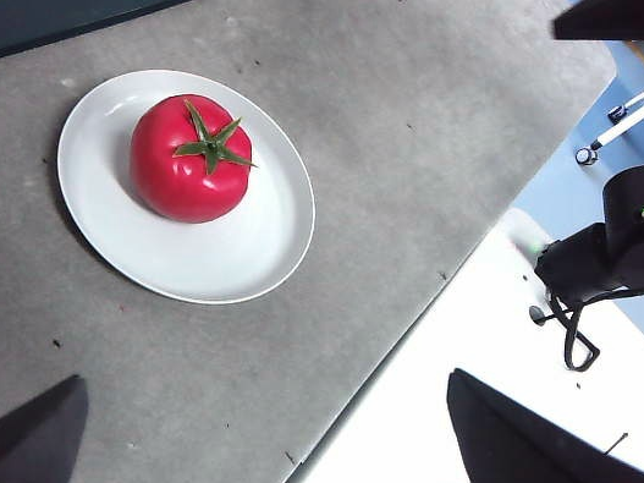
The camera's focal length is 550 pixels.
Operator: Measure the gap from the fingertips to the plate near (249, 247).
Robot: My estimate: 28.6 cm.
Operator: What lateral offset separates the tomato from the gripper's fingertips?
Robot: 5.2 cm left, more or less.
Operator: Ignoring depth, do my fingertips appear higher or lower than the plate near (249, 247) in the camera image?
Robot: The fingertips are lower in the camera image.
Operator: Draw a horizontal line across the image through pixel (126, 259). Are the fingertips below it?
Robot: Yes.
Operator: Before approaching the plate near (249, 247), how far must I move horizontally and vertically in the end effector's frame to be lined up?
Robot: It's 1.6 cm left and 6.7 cm down.
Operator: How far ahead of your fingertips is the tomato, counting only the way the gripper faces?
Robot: Around 24.6 cm to go.
